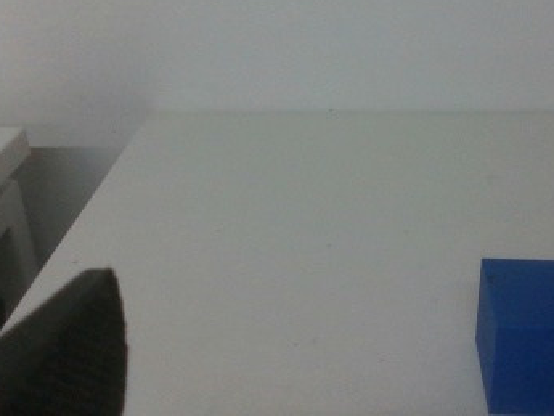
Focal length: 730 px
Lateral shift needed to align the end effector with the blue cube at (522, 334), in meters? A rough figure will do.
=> 0.08 meters right
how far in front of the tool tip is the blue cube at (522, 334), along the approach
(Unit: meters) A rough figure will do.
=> 0.15 meters
